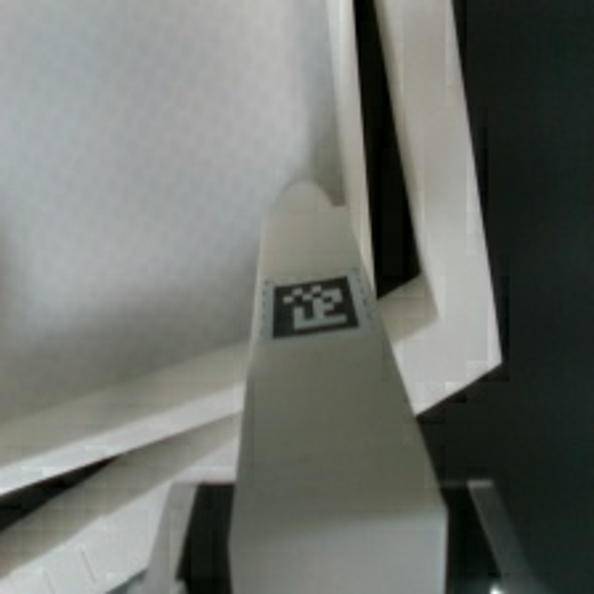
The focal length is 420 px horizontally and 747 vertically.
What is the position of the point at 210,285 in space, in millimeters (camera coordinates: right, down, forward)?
(-37, -2, 172)

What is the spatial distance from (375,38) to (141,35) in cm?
9.2

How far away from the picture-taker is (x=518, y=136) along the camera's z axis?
17.7 centimetres

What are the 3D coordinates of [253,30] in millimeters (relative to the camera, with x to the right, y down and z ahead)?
(-19, -59, 167)

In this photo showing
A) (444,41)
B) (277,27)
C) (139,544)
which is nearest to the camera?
(444,41)

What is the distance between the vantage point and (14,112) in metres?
0.173

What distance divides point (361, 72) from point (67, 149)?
12.2 centimetres

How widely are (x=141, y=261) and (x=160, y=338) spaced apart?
21mm

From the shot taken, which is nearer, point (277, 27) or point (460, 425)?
point (277, 27)

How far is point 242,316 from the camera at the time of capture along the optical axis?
0.541 ft

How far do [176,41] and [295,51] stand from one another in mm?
48

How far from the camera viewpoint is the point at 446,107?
15.0 cm

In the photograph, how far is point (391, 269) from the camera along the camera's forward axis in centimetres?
18.7

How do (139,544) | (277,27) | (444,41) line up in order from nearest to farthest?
(444,41) → (277,27) → (139,544)

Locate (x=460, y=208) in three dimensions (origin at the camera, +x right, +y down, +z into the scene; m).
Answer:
(0.059, -0.018, 0.157)

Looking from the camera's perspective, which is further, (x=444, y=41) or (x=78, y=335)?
(x=78, y=335)

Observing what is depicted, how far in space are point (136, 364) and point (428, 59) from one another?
13.0 centimetres

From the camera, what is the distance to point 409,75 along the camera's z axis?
0.148m

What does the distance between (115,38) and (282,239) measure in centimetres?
9.0

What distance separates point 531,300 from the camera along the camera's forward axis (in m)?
0.192

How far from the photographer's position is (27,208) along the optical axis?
181 millimetres

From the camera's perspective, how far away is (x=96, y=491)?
195 mm
